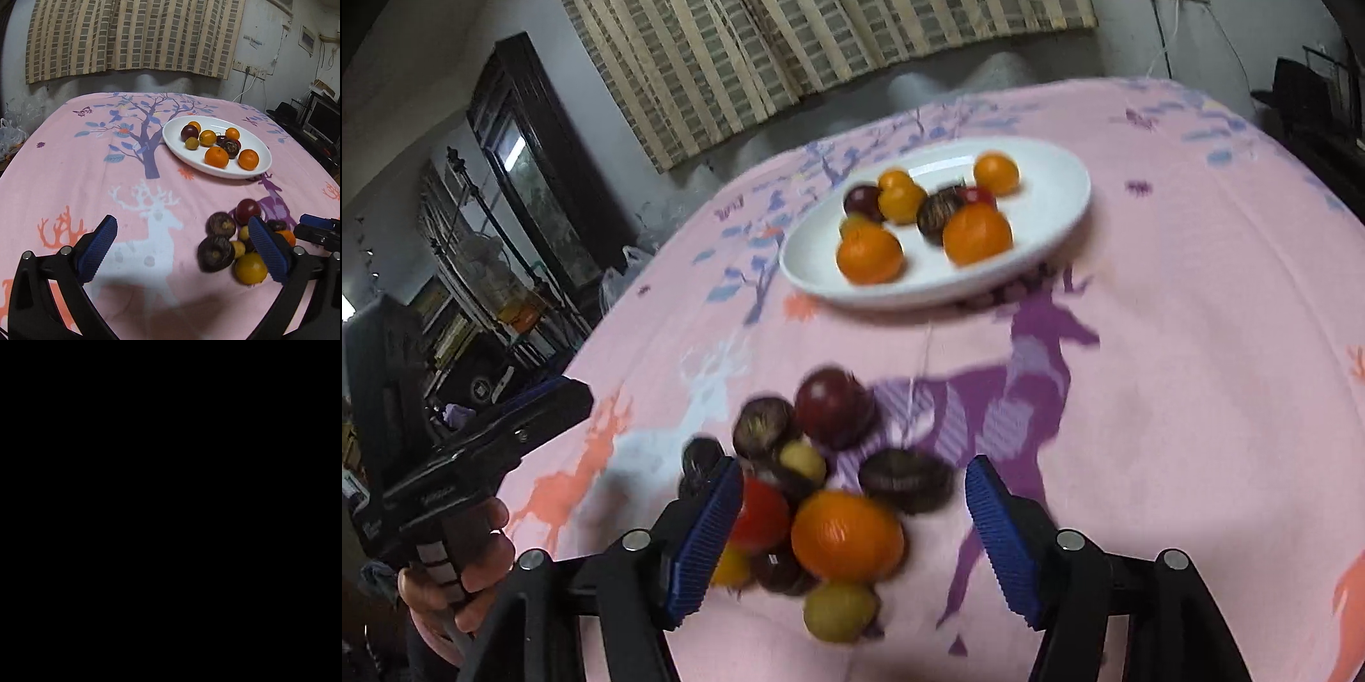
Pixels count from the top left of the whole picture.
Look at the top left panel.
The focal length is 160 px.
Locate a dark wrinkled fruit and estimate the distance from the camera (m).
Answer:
(230, 148), 0.320 m

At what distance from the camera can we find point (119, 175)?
26.5 centimetres

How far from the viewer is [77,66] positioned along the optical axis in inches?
26.22

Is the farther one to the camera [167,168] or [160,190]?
[167,168]

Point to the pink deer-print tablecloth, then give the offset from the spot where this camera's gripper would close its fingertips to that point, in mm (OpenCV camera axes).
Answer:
[79, 167], offset (-175, -41, 131)

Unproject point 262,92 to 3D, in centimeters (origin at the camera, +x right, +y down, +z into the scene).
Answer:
(78.4, -67.2, 110.4)

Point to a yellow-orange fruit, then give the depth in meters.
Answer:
(251, 267), 0.134 meters

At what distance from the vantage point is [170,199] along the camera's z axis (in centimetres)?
23.7

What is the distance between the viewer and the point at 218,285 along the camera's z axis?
0.473 feet

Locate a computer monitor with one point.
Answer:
(333, 123)

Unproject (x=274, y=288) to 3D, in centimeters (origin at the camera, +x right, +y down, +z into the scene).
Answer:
(13.1, 15.3, 13.1)

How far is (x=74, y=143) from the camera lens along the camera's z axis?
1.025 feet

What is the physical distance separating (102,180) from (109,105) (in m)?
0.353

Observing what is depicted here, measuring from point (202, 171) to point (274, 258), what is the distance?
234 mm

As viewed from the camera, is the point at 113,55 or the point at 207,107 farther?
the point at 113,55

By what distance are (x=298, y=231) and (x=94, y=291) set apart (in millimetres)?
232

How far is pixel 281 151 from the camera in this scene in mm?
401

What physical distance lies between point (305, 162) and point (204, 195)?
0.386m

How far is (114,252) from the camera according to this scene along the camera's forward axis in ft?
0.538

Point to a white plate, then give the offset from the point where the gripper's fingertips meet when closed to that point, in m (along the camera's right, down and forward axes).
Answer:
[261,148], offset (0.218, -0.090, 0.225)

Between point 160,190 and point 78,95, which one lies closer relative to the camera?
point 160,190

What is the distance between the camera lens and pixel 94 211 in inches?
8.00
